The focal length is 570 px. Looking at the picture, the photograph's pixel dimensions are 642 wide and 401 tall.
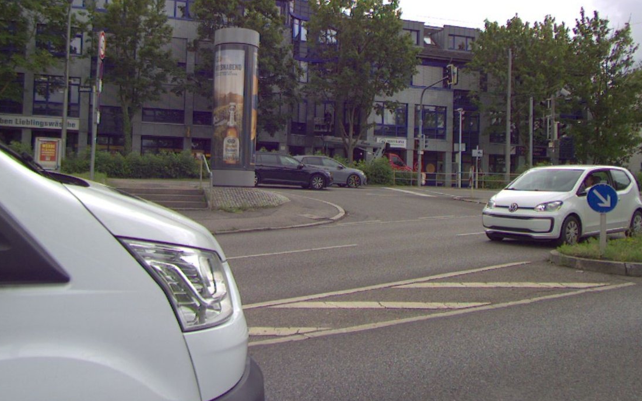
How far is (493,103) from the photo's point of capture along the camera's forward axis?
52350 millimetres

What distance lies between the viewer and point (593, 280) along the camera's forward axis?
24.3ft

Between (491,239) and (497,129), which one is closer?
(491,239)

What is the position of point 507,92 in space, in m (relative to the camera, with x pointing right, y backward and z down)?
(14.40, -46.74, -8.25)

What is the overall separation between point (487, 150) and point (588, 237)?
158ft

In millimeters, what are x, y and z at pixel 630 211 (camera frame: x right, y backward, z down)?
(6109, -12423, 173)

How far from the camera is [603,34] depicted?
49.9 metres

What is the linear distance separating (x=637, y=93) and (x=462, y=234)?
49814mm

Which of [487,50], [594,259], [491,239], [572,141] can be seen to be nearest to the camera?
[594,259]

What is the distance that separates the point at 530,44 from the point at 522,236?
144ft

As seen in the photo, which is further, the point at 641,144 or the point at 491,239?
the point at 641,144

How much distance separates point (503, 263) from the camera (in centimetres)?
837

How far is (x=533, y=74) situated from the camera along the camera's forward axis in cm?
4770

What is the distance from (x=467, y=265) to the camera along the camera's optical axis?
8.26 metres

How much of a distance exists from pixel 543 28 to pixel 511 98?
5.86 m

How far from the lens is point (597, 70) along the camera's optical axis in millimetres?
50831

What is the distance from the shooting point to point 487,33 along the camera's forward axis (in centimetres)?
4688

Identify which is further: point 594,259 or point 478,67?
point 478,67

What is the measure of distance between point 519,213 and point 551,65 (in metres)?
39.8

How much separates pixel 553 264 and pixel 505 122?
134 ft

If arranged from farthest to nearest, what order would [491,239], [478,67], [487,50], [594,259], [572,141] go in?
1. [572,141]
2. [478,67]
3. [487,50]
4. [491,239]
5. [594,259]

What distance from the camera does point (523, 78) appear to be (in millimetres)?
46365

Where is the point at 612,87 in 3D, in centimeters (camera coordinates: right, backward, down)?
(2404, -5086, -926)
